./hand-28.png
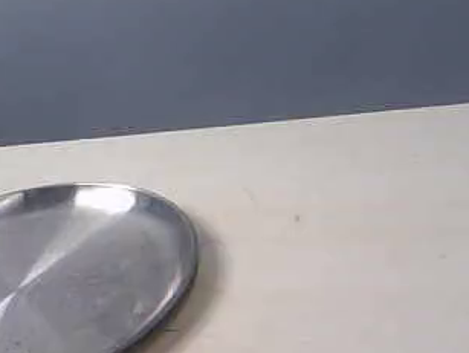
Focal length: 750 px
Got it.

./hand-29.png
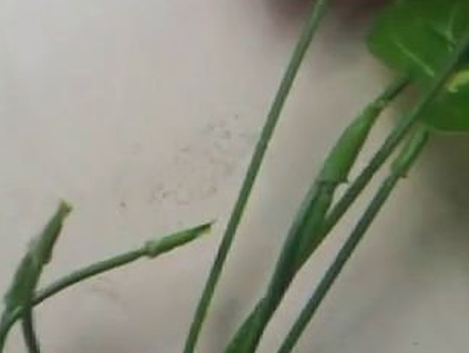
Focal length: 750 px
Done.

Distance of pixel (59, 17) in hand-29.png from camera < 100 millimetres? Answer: no
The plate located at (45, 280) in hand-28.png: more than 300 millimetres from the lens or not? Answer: yes
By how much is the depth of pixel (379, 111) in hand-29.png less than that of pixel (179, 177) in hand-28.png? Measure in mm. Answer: 404 millimetres
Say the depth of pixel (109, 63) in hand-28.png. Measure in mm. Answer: approx. 986 millimetres
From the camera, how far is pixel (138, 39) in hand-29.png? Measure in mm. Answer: approx. 222 millimetres
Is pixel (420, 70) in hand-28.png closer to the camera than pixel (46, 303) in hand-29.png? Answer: no
